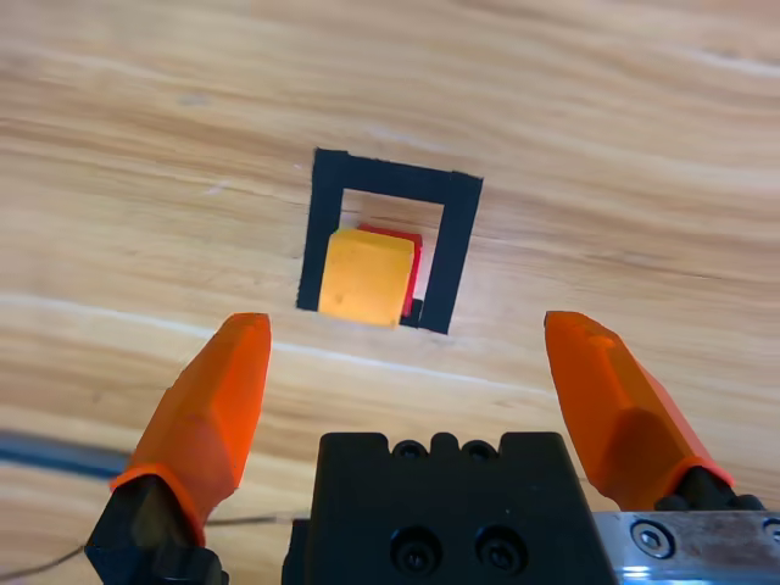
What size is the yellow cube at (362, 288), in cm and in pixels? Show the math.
Actual size ≈ 4.5 cm
Endpoints: (356, 321), (374, 233)
Apparent size = √((374 − 356)² + (321 − 233)²) = 90 px
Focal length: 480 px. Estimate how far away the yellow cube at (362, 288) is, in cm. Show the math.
Distance from the camera = focal length × actual size ÷ apparent size = 480 × 4.5 ÷ 90 = 24.0 cm
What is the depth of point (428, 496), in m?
0.07
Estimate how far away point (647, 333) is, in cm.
31.0
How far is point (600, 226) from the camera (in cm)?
29.2
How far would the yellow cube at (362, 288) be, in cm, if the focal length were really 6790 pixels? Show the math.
Distance from the camera = focal length × actual size ÷ apparent size = 6790 × 4.5 ÷ 90 = 339.5 cm
